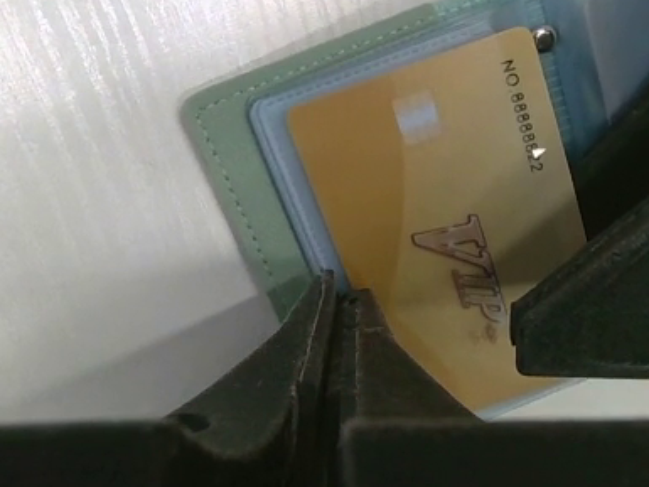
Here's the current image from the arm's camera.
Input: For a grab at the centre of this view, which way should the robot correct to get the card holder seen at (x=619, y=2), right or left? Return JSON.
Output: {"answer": "right"}
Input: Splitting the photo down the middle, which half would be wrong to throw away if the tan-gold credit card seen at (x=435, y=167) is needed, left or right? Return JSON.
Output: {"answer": "right"}
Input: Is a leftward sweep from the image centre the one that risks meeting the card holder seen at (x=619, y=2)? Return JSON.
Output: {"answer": "no"}
